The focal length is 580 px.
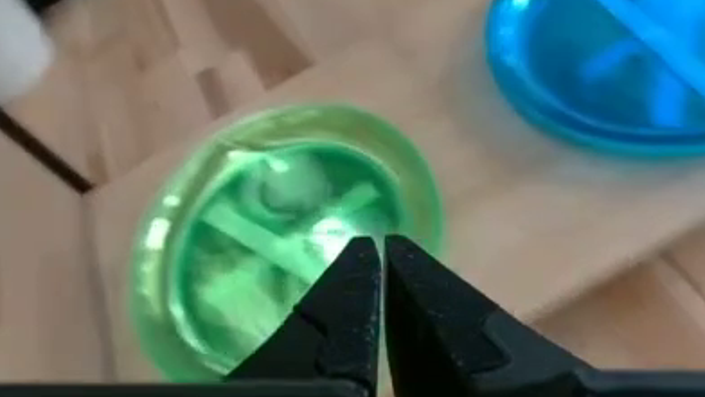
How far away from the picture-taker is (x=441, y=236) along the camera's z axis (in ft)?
0.895

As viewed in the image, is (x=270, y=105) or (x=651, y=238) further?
(x=270, y=105)

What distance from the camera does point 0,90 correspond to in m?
0.500

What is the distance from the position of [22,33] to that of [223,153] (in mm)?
298

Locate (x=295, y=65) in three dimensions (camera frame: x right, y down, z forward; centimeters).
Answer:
(-4.2, -9.9, 42.9)

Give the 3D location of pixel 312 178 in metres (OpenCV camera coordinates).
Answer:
(-0.022, -0.011, 0.309)

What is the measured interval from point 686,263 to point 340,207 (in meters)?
0.163

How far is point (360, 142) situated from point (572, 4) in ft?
0.456

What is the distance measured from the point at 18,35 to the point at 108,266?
0.295 metres

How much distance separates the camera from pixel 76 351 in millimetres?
344

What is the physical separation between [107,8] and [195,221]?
34.4 centimetres

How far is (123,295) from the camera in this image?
0.303 metres

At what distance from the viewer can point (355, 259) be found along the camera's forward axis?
0.094m

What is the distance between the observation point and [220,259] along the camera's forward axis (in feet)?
0.969

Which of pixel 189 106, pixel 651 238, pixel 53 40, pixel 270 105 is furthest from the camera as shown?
pixel 53 40

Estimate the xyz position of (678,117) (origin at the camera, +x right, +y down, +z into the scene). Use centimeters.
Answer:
(14.5, -3.6, 26.5)

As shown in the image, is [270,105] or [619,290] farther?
[270,105]

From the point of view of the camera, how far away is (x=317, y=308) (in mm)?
76

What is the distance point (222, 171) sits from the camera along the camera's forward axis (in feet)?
1.065

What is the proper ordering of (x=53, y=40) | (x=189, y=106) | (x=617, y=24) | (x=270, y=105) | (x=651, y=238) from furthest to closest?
1. (x=53, y=40)
2. (x=189, y=106)
3. (x=270, y=105)
4. (x=617, y=24)
5. (x=651, y=238)

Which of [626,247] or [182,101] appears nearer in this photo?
[626,247]

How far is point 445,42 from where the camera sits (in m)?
0.336

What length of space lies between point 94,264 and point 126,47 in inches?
10.08
